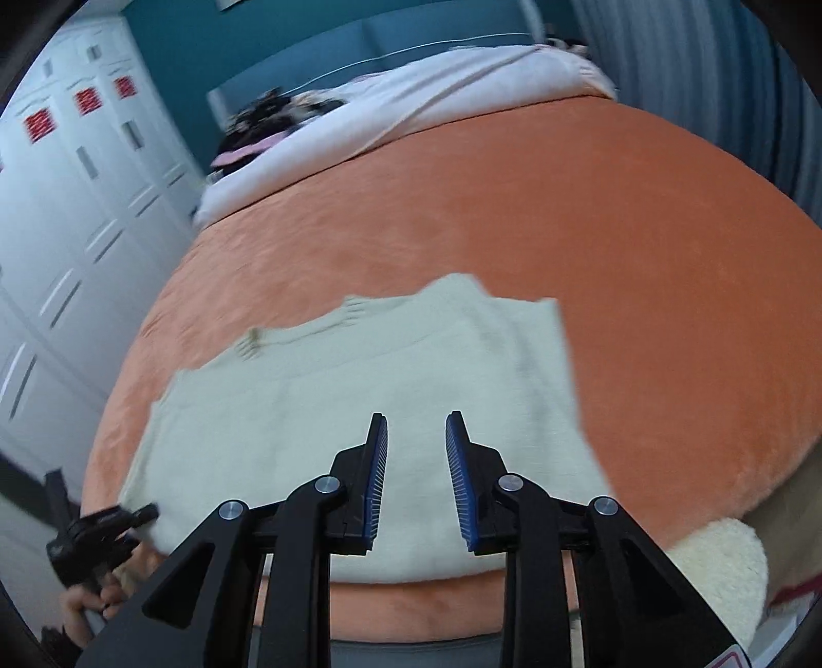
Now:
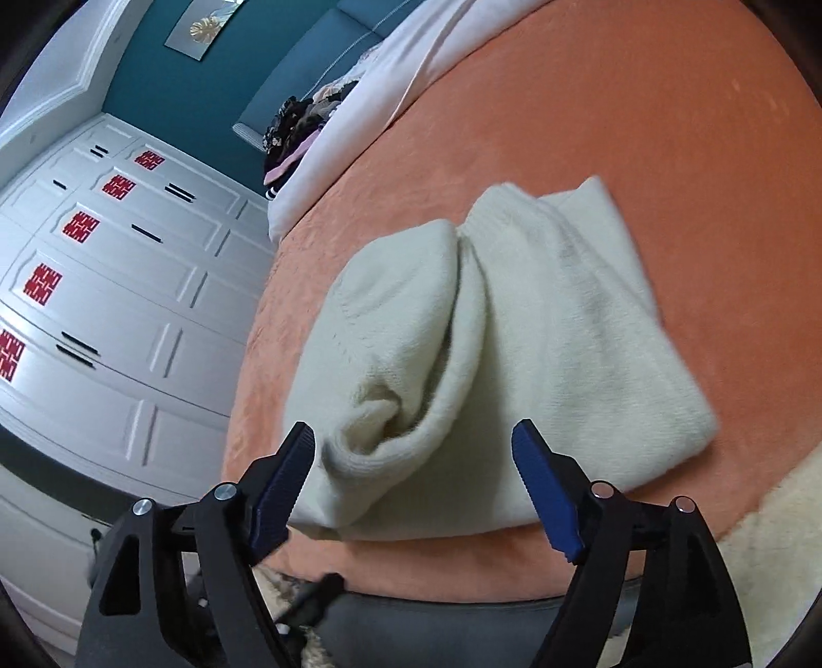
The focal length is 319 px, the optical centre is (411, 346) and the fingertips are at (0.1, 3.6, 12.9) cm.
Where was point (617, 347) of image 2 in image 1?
[549, 450]
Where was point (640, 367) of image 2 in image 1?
[565, 467]
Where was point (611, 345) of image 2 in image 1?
[544, 448]
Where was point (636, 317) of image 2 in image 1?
[566, 428]
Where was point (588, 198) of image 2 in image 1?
[541, 316]
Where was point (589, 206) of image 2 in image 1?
[541, 323]
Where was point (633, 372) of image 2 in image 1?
[559, 470]
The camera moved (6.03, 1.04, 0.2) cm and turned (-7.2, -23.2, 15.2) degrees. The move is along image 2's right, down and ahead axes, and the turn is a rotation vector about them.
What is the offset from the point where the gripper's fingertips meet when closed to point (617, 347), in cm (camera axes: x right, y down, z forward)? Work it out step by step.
In image 1: (549, 450)
Lens distortion: significant, but it mostly cancels in the depth
Corrected for the turn = (549, 450) rotated by (7.2, 23.2, -15.2) degrees = (766, 363)
Shift in x = 766 - 617 = 149 px
Pixels from centre = 766 - 411 = 355 px
Depth = (focal length · move right - pixels from centre · move ahead) / shift = (319 · 6.03 - 355 · 0.2) / 149 = (1923.57 - 71) / 149 = 1852.57 / 149 = 12.4 cm
Right of the camera ≈ 9.4 cm
Down from the camera ≈ 0.1 cm
From the fingertips = (right, down, depth) - fingertips = (9.4, 0.1, 12.4) - (0.1, 3.6, 12.9) = (9.3, -3.5, -0.5) cm
Would closing now pinch that exact spot? no
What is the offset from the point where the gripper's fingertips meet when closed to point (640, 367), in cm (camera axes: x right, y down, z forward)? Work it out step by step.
In image 1: (565, 467)
Lens distortion: significant, but it mostly cancels in the depth
Corrected for the turn = (565, 467) rotated by (7.2, 23.2, -15.2) degrees = (800, 380)
Shift in x = 800 - 640 = 160 px
Pixels from centre = 800 - 411 = 389 px
Depth = (focal length · move right - pixels from centre · move ahead) / shift = (319 · 6.03 - 389 · 0.2) / 160 = (1923.57 - 77.8) / 160 = 1845.77 / 160 = 11.5 cm
Right of the camera ≈ 10.2 cm
Down from the camera ≈ 1.0 cm
From the fingertips = (right, down, depth) - fingertips = (10.2, 1.0, 11.5) - (0.1, 3.6, 12.9) = (10.1, -2.6, -1.4) cm
Would closing now pinch that exact spot? no
